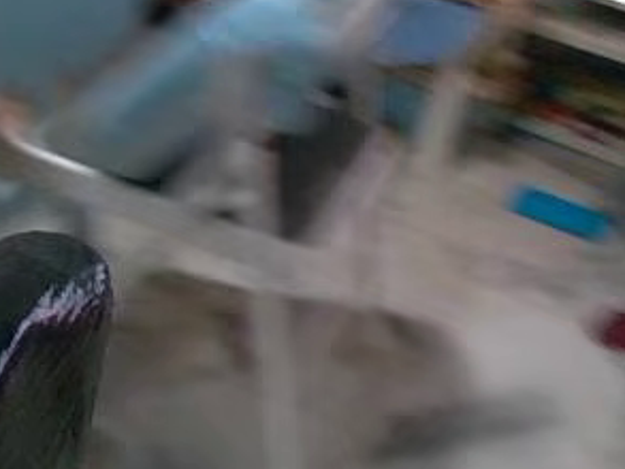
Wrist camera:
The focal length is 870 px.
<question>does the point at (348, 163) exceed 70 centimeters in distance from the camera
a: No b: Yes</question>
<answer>b</answer>
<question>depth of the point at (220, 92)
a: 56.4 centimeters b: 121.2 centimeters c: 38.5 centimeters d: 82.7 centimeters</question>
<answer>d</answer>
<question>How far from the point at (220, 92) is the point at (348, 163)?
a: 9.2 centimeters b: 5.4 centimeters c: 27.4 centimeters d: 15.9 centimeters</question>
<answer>c</answer>
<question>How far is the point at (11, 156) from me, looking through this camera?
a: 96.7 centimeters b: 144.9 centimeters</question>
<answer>a</answer>
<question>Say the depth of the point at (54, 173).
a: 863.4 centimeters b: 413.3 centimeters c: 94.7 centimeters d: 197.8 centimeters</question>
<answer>c</answer>
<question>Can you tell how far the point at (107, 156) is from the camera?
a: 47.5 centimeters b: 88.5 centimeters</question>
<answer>b</answer>
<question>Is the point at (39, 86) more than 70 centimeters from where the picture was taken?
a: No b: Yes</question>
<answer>b</answer>
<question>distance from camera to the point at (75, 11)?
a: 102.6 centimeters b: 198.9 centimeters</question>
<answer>a</answer>
